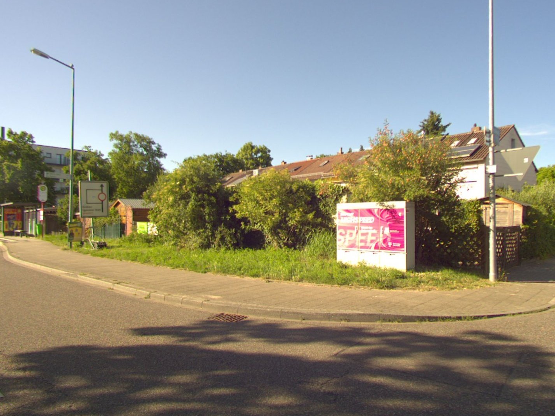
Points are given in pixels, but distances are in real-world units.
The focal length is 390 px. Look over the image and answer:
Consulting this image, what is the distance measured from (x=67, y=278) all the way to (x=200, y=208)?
5467mm

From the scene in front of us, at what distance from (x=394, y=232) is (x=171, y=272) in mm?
5828

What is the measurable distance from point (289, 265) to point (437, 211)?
391cm

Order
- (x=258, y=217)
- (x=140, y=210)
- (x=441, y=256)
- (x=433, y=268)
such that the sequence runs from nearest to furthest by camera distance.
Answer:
1. (x=433, y=268)
2. (x=441, y=256)
3. (x=258, y=217)
4. (x=140, y=210)

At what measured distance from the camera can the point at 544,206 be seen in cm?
1260

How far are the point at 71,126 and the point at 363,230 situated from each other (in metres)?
14.9

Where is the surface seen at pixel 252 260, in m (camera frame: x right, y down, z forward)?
(-0.71, 1.45, 11.09)

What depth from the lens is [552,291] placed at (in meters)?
8.08

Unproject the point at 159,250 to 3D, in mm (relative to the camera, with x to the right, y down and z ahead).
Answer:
(-4706, 1649, 15583)

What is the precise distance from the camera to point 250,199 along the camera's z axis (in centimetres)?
1396

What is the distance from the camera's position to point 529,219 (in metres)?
12.7

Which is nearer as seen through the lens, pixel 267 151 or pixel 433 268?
pixel 433 268

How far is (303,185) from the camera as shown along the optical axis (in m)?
13.5

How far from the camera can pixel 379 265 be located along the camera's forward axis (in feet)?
31.7

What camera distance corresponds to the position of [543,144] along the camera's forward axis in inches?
339

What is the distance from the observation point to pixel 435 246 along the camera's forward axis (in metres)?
10.2

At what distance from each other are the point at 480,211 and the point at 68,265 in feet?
44.5

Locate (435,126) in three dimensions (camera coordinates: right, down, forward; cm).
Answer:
(2168, -1092, 5319)

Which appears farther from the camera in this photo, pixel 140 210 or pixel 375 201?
pixel 140 210

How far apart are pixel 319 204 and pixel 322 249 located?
80.9 inches

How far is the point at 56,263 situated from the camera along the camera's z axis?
1259 cm

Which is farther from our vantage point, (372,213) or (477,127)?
(477,127)

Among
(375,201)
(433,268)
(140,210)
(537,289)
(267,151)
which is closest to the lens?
(537,289)
